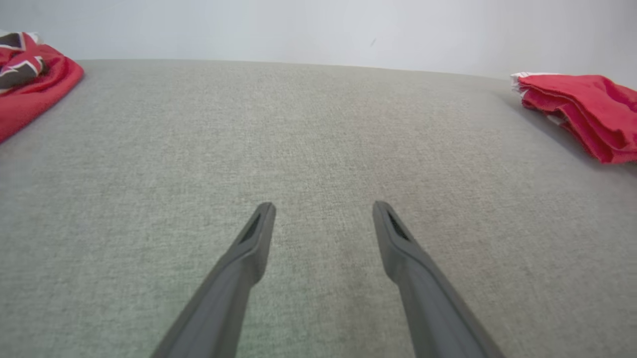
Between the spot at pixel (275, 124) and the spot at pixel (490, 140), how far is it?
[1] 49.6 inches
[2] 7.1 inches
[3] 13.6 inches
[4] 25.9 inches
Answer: 2
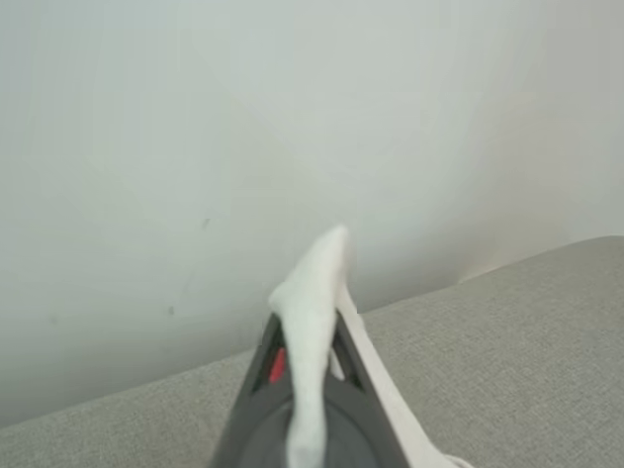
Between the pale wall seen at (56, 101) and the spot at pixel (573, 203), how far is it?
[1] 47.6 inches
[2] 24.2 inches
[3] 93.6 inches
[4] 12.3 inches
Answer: 2
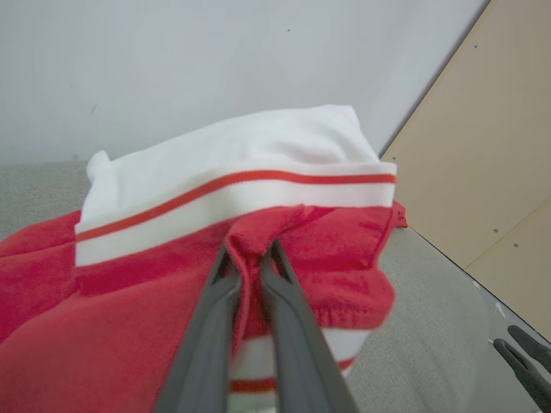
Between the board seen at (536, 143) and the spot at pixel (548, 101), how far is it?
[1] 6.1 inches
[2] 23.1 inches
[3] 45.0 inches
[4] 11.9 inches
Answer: 1
